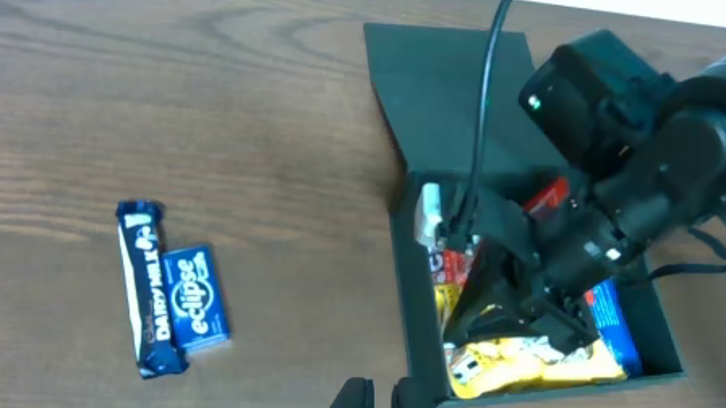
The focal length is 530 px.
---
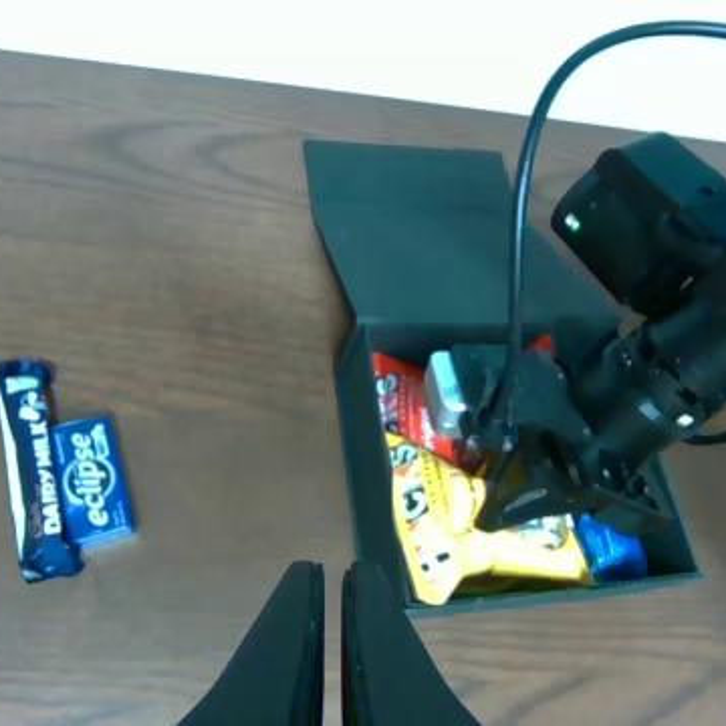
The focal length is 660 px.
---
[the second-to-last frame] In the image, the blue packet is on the left.
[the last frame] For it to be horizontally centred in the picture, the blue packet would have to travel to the right.
